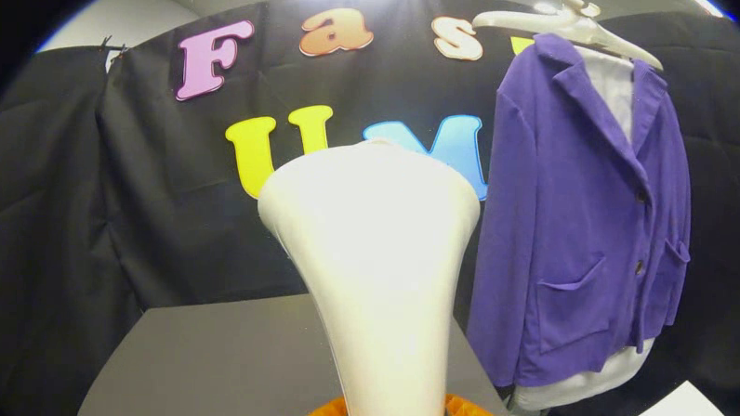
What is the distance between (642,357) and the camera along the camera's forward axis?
377 millimetres

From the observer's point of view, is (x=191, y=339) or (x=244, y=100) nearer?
(x=191, y=339)

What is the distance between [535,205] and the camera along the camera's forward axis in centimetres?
34.6

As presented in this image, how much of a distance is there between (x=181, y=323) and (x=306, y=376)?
0.873 feet

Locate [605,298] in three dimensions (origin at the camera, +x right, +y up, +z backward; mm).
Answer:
(369, -143, -352)

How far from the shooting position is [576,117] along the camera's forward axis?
12.58 inches

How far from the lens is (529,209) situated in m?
0.35

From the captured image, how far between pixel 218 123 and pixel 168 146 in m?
0.17

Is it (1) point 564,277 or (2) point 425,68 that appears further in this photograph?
(2) point 425,68

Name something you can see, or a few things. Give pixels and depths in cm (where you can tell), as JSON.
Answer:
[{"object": "white shirt", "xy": [616, 90], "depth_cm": 31.9}, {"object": "steamer", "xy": [379, 290]}, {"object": "pale hanger", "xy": [569, 22]}, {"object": "grey table", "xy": [203, 364], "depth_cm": 29.0}, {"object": "purple jacket", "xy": [584, 214], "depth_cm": 33.7}]

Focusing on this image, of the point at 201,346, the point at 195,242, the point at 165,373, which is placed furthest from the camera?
the point at 195,242

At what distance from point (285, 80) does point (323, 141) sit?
262 millimetres

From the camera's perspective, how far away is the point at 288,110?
0.84 m

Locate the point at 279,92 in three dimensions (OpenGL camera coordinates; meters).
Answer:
(-0.271, 0.407, -0.828)

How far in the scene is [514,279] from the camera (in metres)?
0.37

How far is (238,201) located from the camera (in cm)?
82.5

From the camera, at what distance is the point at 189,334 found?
0.36 m

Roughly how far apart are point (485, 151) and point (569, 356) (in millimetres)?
731
